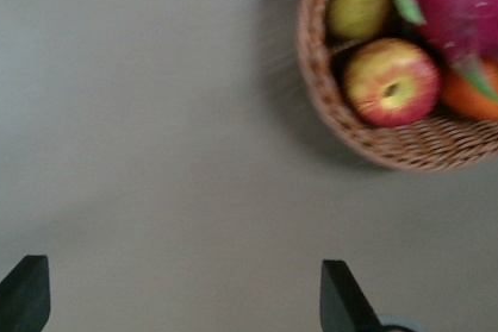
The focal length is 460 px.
<question>how far is the hand from the red apple @ (x=391, y=82) at the finger tips
Use m. Leave out the unit.</question>
<answer>0.260</answer>
